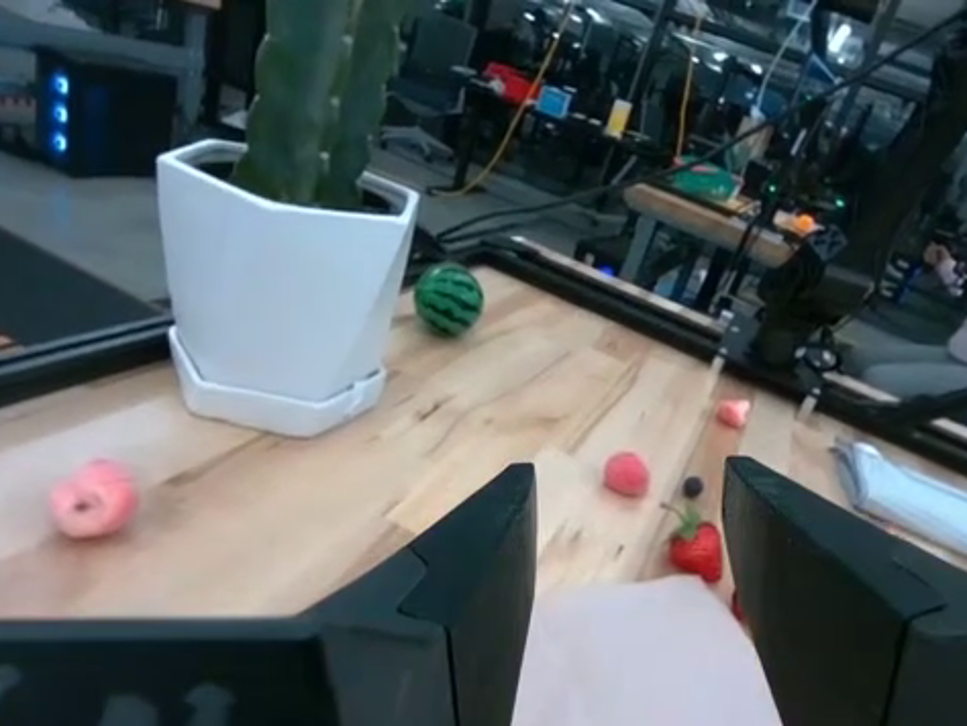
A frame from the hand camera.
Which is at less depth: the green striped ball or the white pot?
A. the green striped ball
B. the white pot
B
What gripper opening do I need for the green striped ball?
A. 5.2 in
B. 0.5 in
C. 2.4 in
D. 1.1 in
C
